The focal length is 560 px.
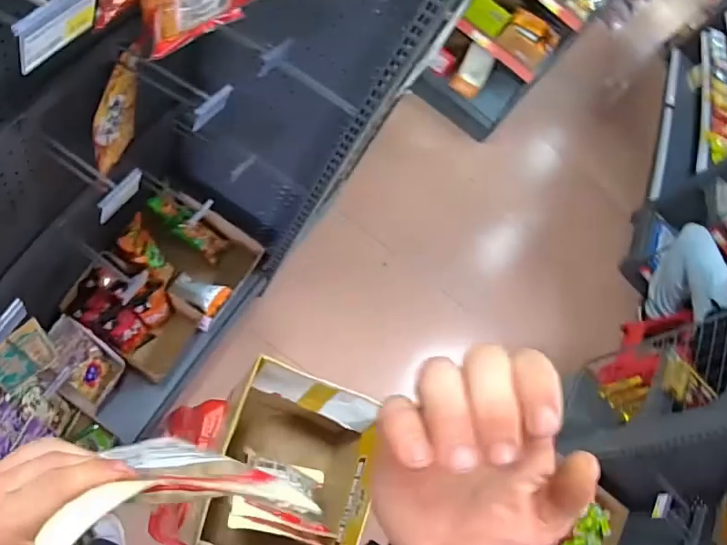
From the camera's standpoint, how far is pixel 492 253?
2.305 m

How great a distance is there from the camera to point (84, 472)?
25.2 cm

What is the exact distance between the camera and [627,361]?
1904 mm

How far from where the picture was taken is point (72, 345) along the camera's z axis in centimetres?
110.9

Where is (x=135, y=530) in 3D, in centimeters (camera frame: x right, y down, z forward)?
(-55.3, 61.8, 117.2)

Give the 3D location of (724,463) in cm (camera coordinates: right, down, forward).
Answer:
(93.7, 43.6, 115.2)

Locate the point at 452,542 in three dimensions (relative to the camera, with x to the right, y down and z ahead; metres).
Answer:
(0.045, 0.127, 0.243)

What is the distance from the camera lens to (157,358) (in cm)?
127.1

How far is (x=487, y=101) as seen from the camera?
2119 millimetres

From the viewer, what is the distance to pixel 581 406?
1855mm

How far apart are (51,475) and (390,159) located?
5.664 ft

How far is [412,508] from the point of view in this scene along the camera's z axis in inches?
9.53

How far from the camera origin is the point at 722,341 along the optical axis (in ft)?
4.006
